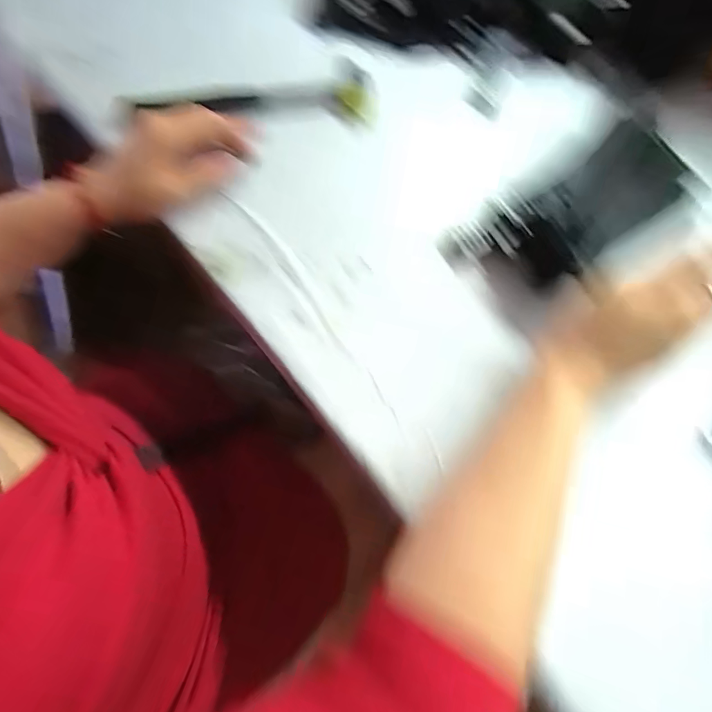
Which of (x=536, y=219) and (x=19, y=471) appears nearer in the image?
(x=19, y=471)

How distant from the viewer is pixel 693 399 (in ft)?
1.013

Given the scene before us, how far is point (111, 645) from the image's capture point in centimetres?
25.5

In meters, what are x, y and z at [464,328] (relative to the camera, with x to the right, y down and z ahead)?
(0.086, -0.022, 0.350)

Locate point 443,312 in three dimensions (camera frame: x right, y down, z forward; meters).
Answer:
(0.070, -0.035, 0.355)

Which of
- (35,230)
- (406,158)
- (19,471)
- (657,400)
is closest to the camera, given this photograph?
(19,471)

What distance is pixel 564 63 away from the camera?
487mm

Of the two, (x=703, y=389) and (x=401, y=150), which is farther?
(x=401, y=150)

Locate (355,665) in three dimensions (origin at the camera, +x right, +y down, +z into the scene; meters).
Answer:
(0.000, 0.147, 0.210)

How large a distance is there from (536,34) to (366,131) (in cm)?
22.3

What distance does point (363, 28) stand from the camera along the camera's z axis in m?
0.494

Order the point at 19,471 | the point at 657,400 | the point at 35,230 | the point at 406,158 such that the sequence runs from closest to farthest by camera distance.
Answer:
1. the point at 19,471
2. the point at 657,400
3. the point at 35,230
4. the point at 406,158

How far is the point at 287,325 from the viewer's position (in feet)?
1.124

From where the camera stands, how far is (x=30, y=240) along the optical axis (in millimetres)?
367

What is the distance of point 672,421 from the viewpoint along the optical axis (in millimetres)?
299

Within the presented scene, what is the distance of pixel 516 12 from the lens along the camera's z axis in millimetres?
474

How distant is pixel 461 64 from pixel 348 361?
38.4 cm

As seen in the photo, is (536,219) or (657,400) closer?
(657,400)

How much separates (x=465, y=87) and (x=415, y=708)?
52.4 centimetres

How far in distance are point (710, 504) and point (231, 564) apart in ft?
1.243

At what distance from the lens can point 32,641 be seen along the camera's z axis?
0.656 ft

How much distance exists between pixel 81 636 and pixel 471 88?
1.827ft

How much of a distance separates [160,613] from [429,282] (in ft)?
1.059
